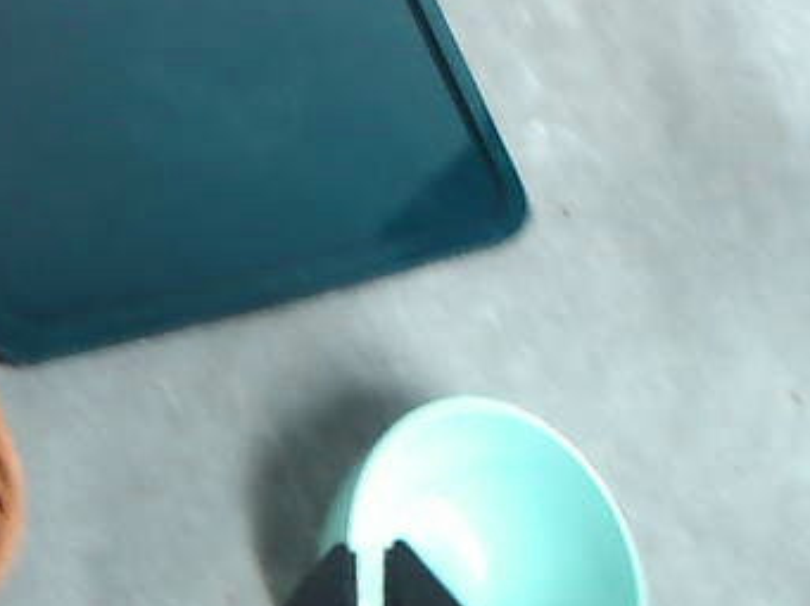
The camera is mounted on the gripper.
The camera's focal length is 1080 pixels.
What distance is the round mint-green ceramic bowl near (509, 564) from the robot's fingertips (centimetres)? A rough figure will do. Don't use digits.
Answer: twenty-nine centimetres
